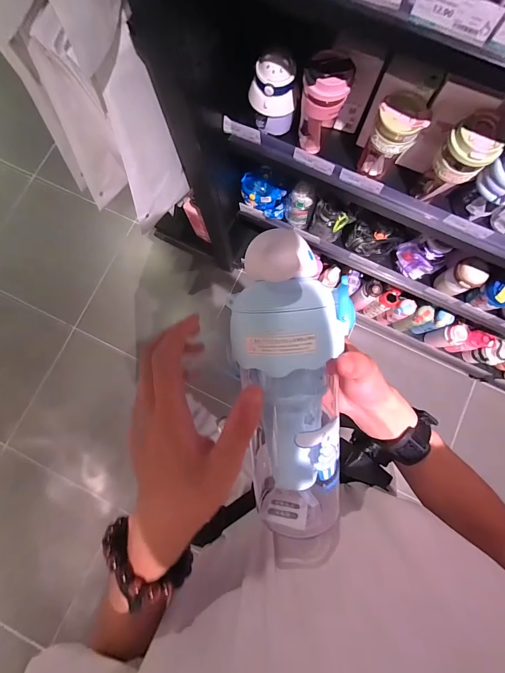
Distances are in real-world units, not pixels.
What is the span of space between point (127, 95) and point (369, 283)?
937 mm

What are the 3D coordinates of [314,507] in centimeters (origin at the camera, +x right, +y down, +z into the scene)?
(5.2, 14.2, 26.7)

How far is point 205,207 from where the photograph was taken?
0.959m

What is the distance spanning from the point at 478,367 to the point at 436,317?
0.399 metres

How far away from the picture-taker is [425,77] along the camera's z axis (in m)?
0.541

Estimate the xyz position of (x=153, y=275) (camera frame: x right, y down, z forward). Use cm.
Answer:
(-49.1, -30.6, 152.1)

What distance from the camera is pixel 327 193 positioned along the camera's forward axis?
0.874 metres

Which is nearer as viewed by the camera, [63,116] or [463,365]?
[63,116]

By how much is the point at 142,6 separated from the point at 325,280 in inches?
35.98

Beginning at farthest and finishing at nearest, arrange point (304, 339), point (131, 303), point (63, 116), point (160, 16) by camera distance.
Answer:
point (131, 303) → point (63, 116) → point (160, 16) → point (304, 339)

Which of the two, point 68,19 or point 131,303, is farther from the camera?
point 131,303

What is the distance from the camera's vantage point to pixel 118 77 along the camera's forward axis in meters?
0.533

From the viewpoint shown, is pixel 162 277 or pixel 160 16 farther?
pixel 162 277

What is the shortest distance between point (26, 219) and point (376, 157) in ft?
6.228

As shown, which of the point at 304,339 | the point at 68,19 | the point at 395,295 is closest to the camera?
the point at 304,339

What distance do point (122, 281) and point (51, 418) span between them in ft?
2.335

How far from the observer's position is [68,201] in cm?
184.1

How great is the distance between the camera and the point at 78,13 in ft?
1.252

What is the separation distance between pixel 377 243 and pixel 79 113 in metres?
0.833

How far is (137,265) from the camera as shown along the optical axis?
1467 mm

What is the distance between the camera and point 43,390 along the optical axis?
141.3 centimetres

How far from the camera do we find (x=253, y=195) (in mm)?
964

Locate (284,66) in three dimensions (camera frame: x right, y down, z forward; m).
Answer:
(0.061, -0.516, 0.570)
